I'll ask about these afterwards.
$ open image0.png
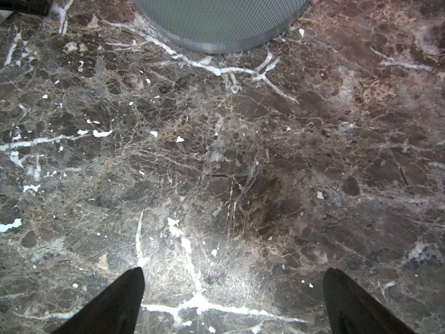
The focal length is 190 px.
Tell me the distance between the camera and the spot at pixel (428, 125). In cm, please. 17.0 cm or so.
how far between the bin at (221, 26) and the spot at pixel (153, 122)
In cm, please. It comes to 11.0 cm.
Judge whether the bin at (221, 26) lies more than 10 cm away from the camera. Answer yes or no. yes
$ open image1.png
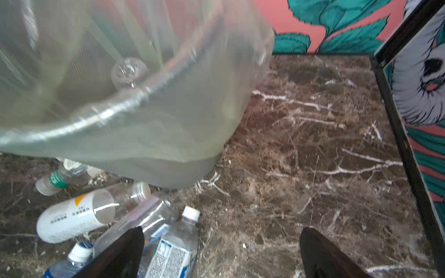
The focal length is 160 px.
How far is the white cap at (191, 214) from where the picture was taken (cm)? Maybe 29.0 cm.
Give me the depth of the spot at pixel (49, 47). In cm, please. It's about 21.6 cm away.
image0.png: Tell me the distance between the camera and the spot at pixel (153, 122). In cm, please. The spot at pixel (153, 122) sits about 20.4 cm away.
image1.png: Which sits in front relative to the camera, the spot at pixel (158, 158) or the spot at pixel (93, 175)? The spot at pixel (158, 158) is closer.
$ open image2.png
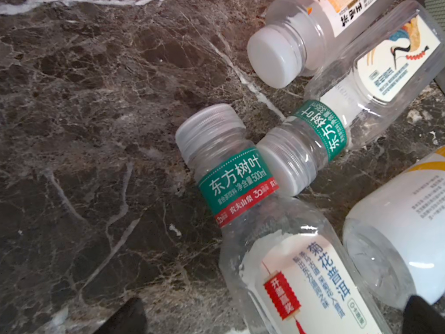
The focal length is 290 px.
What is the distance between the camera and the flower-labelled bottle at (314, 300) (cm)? It's 13.7 cm away.
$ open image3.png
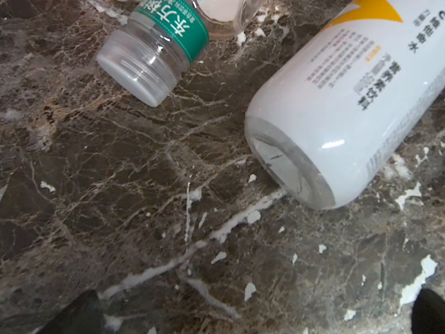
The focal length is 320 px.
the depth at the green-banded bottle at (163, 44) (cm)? I'd say 16.0 cm.
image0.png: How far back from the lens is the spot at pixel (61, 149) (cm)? Estimated at 21.3 cm.
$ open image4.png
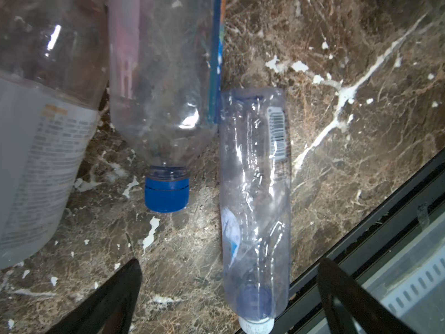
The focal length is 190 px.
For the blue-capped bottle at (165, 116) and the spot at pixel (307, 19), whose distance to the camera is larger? The spot at pixel (307, 19), it's more distant.
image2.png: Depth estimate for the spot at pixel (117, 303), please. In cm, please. I'd estimate 18.8 cm.
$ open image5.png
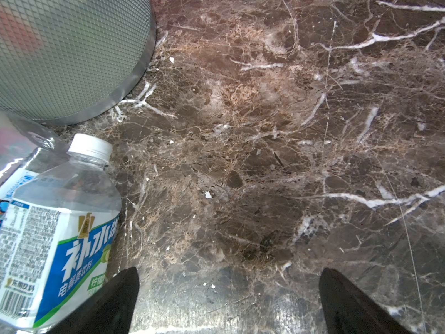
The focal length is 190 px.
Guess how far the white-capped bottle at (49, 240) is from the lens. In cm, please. Looks like 13.0 cm.
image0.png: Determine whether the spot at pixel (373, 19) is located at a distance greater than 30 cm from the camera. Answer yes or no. no
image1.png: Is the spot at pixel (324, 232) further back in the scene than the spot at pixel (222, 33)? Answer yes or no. yes
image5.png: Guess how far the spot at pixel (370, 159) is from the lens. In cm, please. Roughly 18.2 cm from the viewpoint.
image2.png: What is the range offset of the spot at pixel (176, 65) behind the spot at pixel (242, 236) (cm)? Approximately 7.0 cm.
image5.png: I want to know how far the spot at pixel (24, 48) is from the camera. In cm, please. 14.7 cm or so.
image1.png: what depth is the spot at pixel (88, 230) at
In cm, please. Roughly 29.6 cm.
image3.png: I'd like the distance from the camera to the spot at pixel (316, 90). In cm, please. That's 12.7 cm.
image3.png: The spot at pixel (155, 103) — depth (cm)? It's roughly 17.2 cm from the lens.
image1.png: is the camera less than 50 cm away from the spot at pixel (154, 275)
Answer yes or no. yes
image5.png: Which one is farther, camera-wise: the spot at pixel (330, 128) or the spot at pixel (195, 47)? The spot at pixel (195, 47) is the more distant one.
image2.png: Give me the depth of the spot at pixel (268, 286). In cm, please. The spot at pixel (268, 286) sits about 13.9 cm away.
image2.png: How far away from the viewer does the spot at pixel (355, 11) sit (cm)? Roughly 18.9 cm from the viewpoint.
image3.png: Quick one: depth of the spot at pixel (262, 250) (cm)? The depth is 18.3 cm.
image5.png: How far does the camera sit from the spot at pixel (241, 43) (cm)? 22.6 cm.
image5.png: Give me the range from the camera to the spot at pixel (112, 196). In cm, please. 17.6 cm or so.
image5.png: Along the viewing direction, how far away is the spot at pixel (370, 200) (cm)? It's about 17.4 cm away.
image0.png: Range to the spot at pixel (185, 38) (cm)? About 18.9 cm from the camera.
